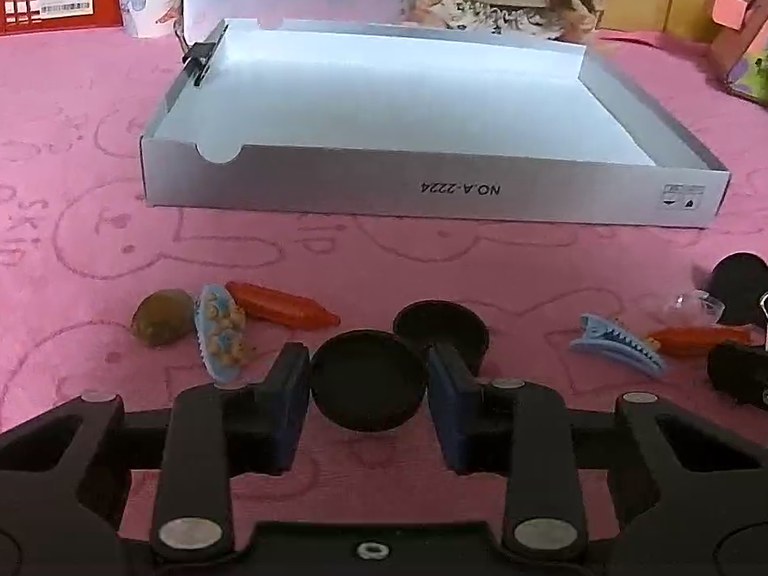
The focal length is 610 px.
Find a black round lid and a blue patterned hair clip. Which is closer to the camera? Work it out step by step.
Black round lid: at (368, 383), depth ≈ 16.7 cm
Blue patterned hair clip: at (602, 336), depth ≈ 21.2 cm
Depths: 16.7 < 21.2
Closer to the camera: black round lid
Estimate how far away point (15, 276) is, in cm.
22.4
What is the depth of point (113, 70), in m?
0.436
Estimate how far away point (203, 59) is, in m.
0.371
